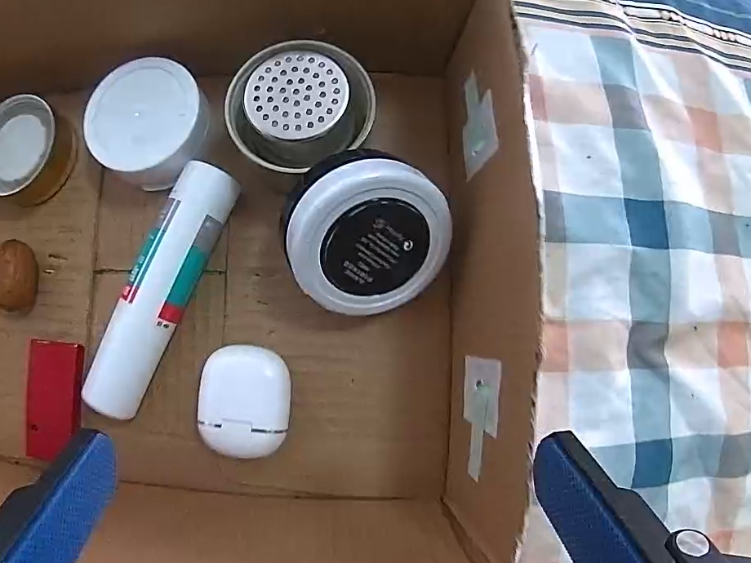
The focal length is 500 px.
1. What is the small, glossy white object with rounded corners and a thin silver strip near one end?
It looks like a case for wireless earbuds.
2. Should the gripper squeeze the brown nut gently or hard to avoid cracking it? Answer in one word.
Gently
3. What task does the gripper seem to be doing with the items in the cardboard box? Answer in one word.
Picking
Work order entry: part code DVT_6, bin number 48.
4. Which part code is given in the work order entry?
The part code is DVT_6.
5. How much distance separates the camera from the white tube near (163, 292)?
0.215 m
